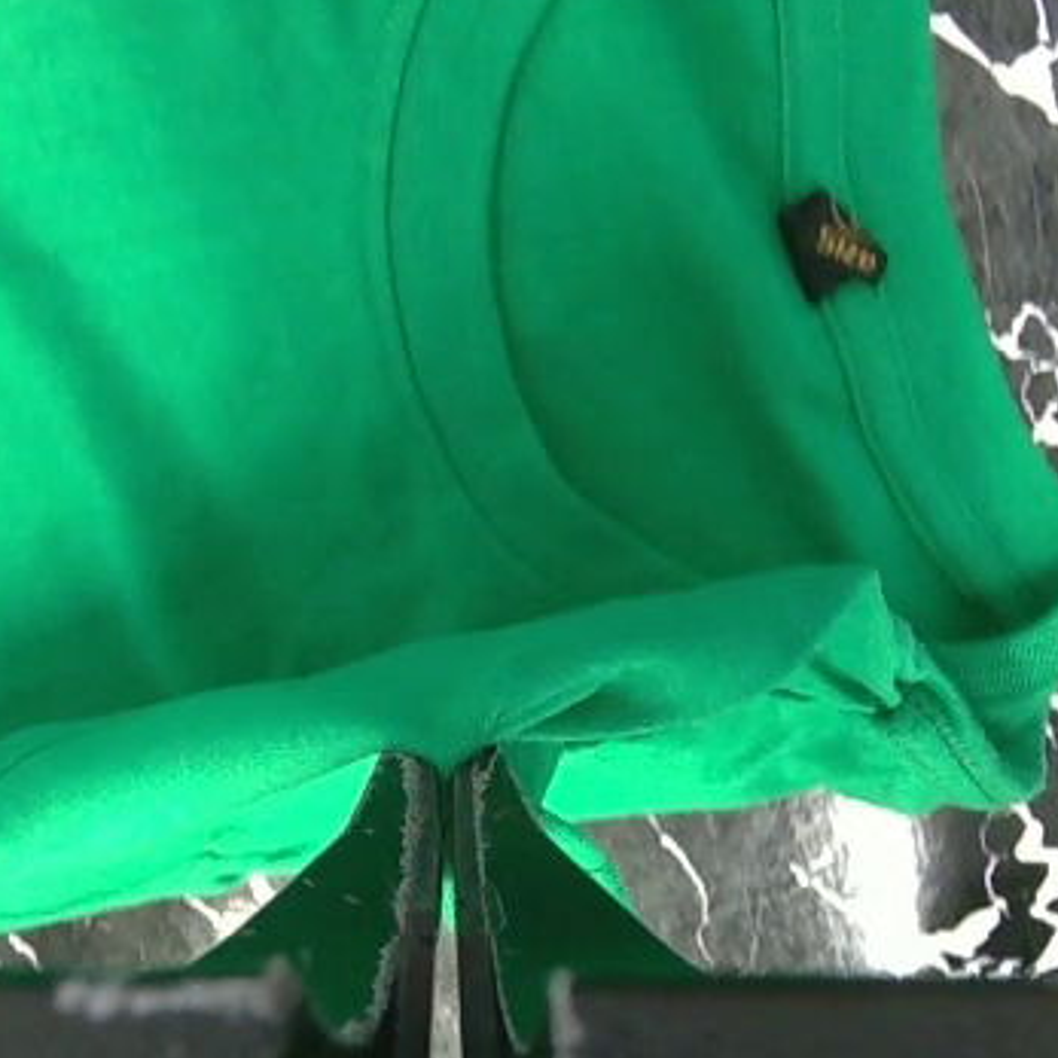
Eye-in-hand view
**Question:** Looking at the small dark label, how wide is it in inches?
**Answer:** 0.5 inches

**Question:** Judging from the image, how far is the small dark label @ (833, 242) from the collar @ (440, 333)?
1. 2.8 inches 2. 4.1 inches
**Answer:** 1. 2.8 inches

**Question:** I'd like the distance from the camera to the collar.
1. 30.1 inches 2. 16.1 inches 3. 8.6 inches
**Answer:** 3. 8.6 inches

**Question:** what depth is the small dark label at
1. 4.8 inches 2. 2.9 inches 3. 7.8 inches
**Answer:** 3. 7.8 inches

